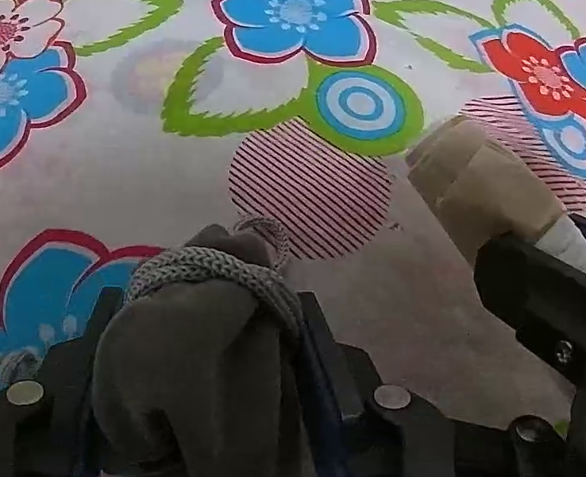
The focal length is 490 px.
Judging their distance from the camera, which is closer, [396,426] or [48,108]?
[396,426]

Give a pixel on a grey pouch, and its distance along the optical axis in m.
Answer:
(199, 376), 0.083 m

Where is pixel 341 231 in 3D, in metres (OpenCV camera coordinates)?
(0.015, -0.002, 0.153)

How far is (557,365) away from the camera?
0.083m

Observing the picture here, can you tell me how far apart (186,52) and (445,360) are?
0.155 metres

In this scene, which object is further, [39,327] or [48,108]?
[48,108]

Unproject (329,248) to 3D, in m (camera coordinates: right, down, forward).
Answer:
(0.011, 0.003, 0.150)

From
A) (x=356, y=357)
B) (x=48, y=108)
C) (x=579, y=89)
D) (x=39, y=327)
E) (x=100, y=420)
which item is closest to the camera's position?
(x=100, y=420)

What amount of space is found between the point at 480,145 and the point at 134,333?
0.288 ft

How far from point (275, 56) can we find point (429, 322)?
12.3 centimetres

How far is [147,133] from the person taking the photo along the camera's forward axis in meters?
0.168

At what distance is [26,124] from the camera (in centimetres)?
16.6

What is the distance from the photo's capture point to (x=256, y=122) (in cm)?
17.4

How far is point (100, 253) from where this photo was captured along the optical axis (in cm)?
14.2

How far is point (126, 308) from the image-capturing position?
8.3 cm

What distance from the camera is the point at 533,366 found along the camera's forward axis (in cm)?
13.4

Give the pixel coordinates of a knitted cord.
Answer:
(205, 270)

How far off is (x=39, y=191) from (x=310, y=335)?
109 millimetres

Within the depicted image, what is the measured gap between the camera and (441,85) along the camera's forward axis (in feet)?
0.630
